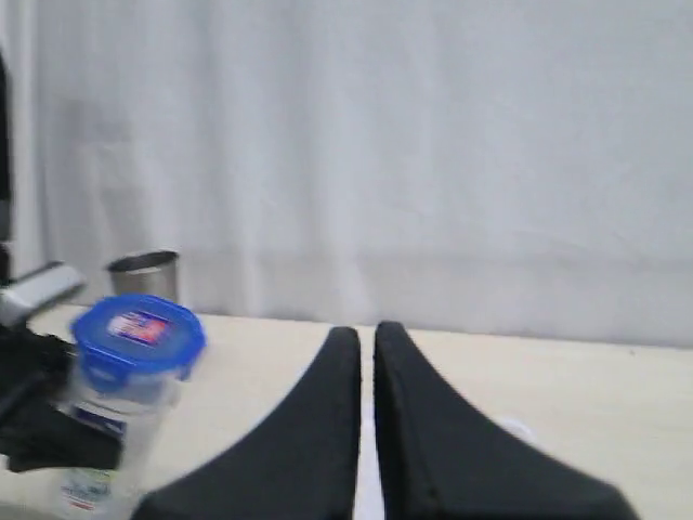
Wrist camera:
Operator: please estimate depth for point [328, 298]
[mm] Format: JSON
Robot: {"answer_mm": 815}
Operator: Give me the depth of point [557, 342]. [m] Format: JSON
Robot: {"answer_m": 0.720}
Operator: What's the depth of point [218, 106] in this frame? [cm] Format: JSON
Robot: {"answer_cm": 77.1}
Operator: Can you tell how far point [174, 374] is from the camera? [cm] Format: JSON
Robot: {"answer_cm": 37.1}
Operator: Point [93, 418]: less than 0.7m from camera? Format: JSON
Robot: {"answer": true}
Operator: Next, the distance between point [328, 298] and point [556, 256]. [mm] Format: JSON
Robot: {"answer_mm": 329}
